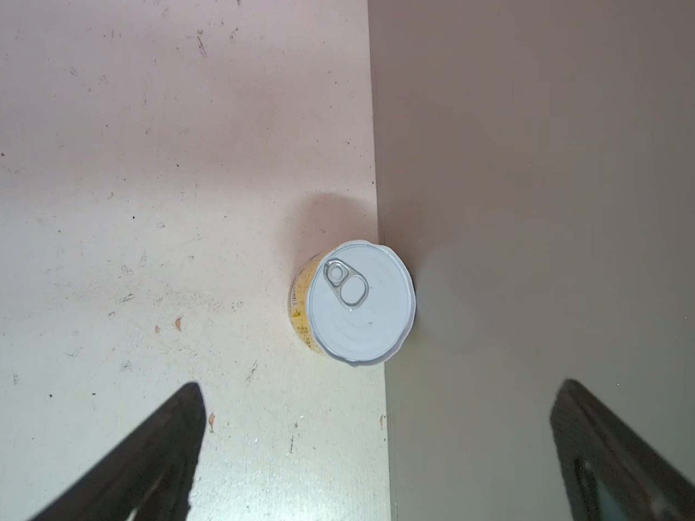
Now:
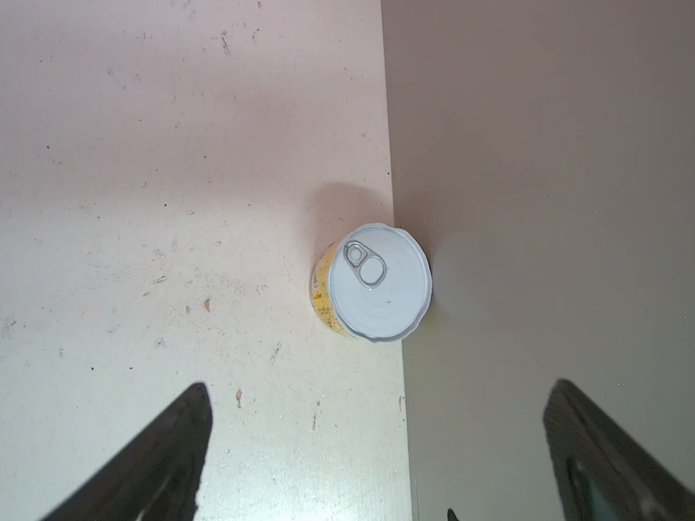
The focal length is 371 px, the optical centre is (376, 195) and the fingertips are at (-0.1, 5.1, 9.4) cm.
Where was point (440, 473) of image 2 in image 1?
[424, 492]
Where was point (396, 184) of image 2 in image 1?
[380, 196]
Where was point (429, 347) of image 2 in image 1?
[413, 363]
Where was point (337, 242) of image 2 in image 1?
[318, 258]
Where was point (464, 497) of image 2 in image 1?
[452, 515]
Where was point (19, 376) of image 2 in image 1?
out of view
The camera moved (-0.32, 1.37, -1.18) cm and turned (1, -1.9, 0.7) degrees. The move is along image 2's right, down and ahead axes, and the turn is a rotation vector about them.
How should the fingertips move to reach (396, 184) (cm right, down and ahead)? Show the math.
Match in image 1: (380, 196)
Lens distortion: small, but non-square pixels can throw off triangulation
Depth ≈ 33.0 cm
Right of the camera ≈ 1.8 cm
Down from the camera ≈ -0.8 cm
From the fingertips = (right, down, depth) − fingertips = (1.8, -0.8, 33.0) − (-0.1, 5.1, 9.4) = (1.9, -5.9, 23.6) cm
Between the fingers? no
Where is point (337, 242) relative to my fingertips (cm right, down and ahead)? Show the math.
Match in image 1: (318, 258)
Lens distortion: small
With the camera's turn undone = (318, 258) rotated by (-1, 1.9, -0.7) degrees = (331, 265)
Parallax in y = 265 − 242 = 23 px
Pixels from centre = 265 − 195 = 70 px
Depth = (focal length × move down − pixels from centre × move ahead) ÷ parallax = (371 × 1.37 − 70 × (-1.18)) ÷ 23 = (508.27 − (-82.6)) ÷ 23 = 590.87 ÷ 23 = 25.7 cm
Right of the camera ≈ -2.7 cm
Down from the camera ≈ 3.1 cm
From the fingertips = (right, down, depth) − fingertips = (-2.7, 3.1, 25.7) − (-0.1, 5.1, 9.4) = (-2.6, -2.0, 16.3) cm
Between the fingers? no
